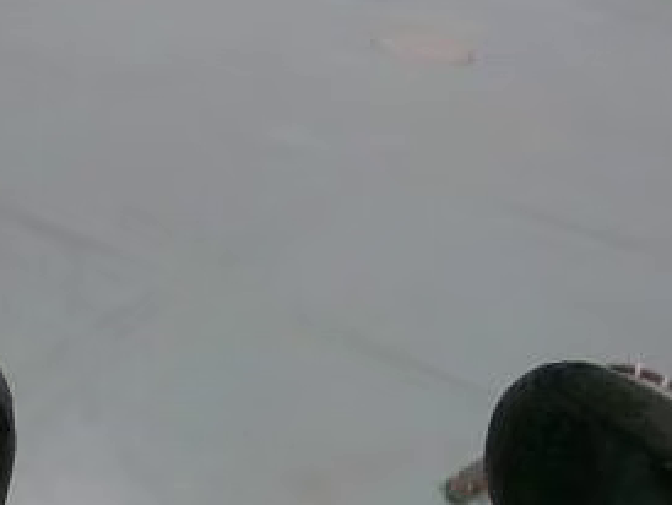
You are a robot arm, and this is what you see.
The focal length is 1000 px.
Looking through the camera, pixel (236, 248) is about 27.6 centimeters away.
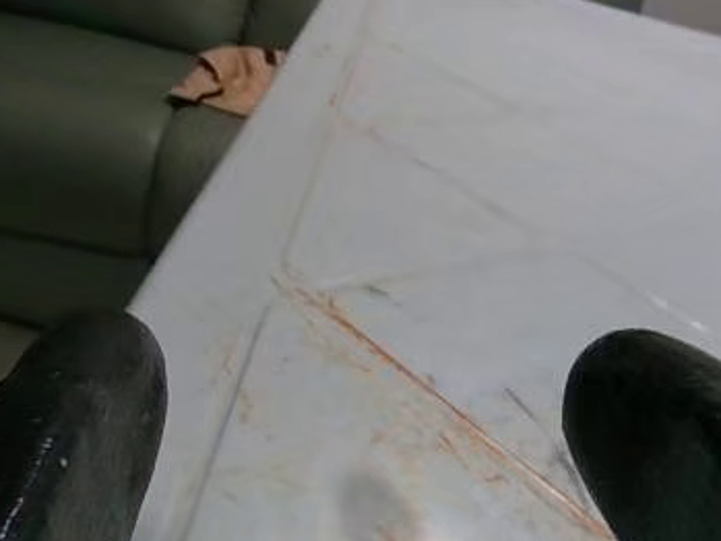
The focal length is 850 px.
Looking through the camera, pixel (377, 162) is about 35.5 centimeters away.
